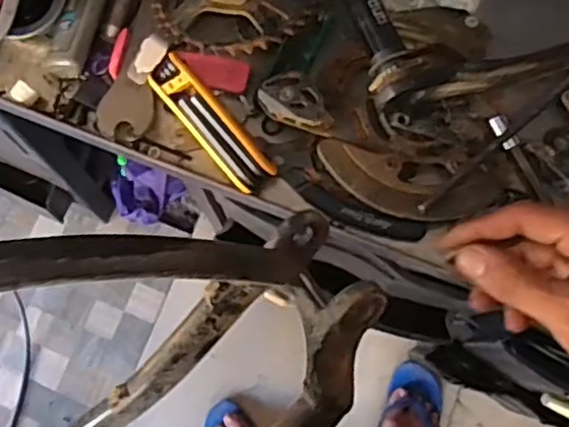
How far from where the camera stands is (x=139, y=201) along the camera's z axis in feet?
3.846

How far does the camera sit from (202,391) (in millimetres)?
1323

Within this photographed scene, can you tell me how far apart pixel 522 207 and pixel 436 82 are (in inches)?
6.65

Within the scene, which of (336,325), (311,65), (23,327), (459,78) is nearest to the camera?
(336,325)

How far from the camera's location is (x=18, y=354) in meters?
1.336

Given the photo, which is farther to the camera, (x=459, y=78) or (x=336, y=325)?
(x=459, y=78)

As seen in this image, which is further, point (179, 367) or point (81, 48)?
point (81, 48)

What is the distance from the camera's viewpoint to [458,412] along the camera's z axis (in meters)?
1.321

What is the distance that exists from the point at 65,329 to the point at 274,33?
1002mm

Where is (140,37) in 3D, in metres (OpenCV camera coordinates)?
(-0.125, -0.152, 0.560)

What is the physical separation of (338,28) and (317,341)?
1.021 ft

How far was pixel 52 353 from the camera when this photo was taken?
1.342m

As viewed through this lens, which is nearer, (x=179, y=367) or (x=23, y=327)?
(x=179, y=367)

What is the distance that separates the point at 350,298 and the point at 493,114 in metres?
0.288

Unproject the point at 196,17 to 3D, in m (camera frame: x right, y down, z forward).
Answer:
(-0.077, -0.170, 0.565)

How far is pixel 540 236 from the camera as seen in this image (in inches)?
14.96

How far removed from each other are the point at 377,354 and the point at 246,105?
87.6 centimetres

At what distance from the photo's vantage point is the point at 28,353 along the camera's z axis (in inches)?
52.67

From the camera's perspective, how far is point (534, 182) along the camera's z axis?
55.4 cm

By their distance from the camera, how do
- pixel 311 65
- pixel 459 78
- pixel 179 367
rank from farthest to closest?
pixel 311 65
pixel 459 78
pixel 179 367

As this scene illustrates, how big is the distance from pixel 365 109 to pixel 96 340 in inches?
38.45

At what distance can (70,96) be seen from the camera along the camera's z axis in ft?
1.888

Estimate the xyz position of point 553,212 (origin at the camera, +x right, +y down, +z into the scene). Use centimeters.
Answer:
(14.1, -0.1, 37.4)
